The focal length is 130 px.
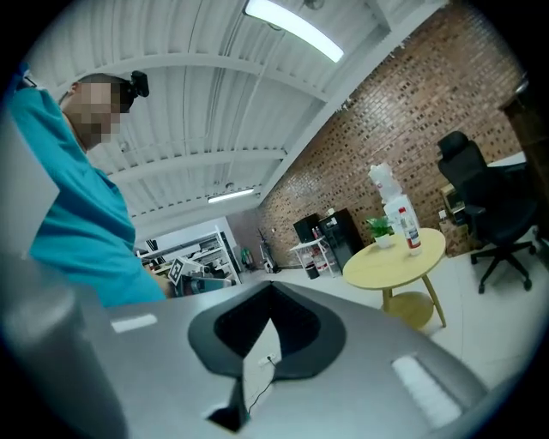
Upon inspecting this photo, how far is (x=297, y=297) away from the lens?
0.08 metres

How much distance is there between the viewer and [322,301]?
0.226 feet

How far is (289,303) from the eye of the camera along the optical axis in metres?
0.08

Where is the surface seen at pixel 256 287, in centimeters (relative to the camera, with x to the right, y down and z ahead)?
(-1.3, 5.5, 9.0)

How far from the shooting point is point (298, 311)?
2.69 inches

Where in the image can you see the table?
(393,255)

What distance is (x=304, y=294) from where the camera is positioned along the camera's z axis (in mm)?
79

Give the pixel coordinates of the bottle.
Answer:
(411, 227)

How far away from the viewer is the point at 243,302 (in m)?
0.07

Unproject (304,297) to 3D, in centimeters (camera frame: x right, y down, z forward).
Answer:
(2.0, 5.3, 7.5)

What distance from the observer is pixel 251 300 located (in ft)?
0.26

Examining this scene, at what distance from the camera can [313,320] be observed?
58mm
